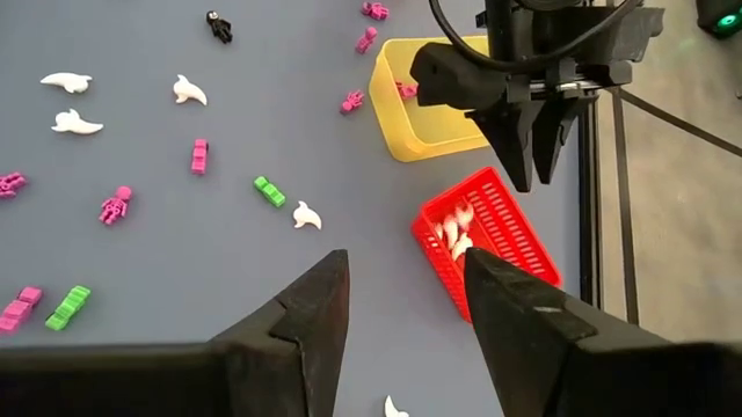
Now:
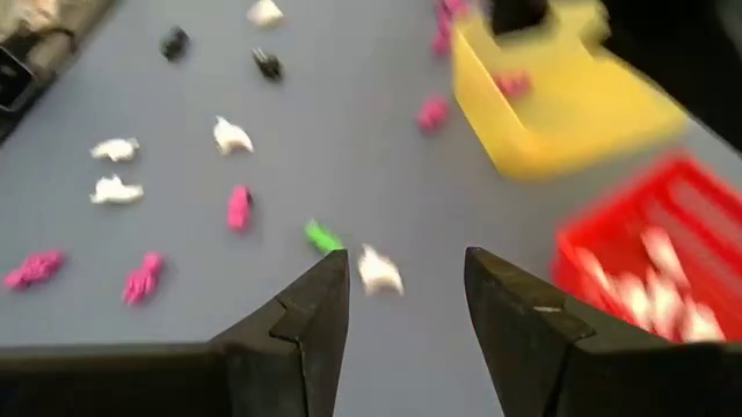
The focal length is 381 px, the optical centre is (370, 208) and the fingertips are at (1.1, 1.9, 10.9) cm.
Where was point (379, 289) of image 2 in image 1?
[304, 224]
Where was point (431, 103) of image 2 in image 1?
[352, 93]
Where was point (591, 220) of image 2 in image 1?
[439, 200]
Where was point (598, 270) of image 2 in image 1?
[439, 232]
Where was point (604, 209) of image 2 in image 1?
[447, 194]
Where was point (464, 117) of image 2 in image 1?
[373, 109]
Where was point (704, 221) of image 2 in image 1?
[494, 207]
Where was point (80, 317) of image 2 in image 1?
[57, 232]
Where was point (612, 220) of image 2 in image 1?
[450, 201]
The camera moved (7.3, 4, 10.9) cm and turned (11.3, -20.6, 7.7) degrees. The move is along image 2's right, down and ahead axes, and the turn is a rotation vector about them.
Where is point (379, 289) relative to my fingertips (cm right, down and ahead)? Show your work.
Match in image 1: (304, 224)
Lens distortion: small
Corrected for the turn = (304, 224) rotated by (-11.3, 20.6, -7.7) degrees = (451, 301)
Parallax in x = 451 - 379 = 72 px
Pixels from centre = 451 - 370 = 81 px
Depth = (focal length · move right - pixels from centre · move ahead) / parallax = (381 · 7.3 - 81 · 10.9) / 72 = (2781.3 - 882.9) / 72 = 1898.4 / 72 = 26.4 cm
Right of the camera = (x - centre x) · depth / focal length = (379 - 370) · 26.4 / 381 = 0.6 cm
Down from the camera = (y - centre y) · depth / focal length = (289 - 208) · 26.4 / 381 = 5.6 cm
Offset = (right, down, depth) - fingertips = (0.6, 5.6, 26.4) - (1.1, 1.9, 10.9) = (-0.5, 3.7, 15.5) cm
Would closing now pinch that exact spot? no
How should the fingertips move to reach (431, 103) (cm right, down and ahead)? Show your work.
Match in image 1: (352, 93)
Lens distortion: small
Corrected for the turn = (352, 93) rotated by (-11.3, 20.6, -7.7) degrees = (480, 163)
Parallax in y = 163 - 103 = 60 px
Pixels from centre = 163 - 208 = -45 px
Depth = (focal length · move down - pixels from centre · move ahead) / parallax = (381 · 4 - (-45) · 10.9) / 60 = (1524 - (-490.5)) / 60 = 2014.5 / 60 = 33.6 cm
Right of the camera = (x - centre x) · depth / focal length = (431 - 370) · 33.6 / 381 = 5.4 cm
Down from the camera = (y - centre y) · depth / focal length = (103 - 208) · 33.6 / 381 = -9.3 cm
Offset = (right, down, depth) - fingertips = (5.4, -9.3, 33.6) - (1.1, 1.9, 10.9) = (4.3, -11.2, 22.7) cm
Would closing now pinch that exact spot? no
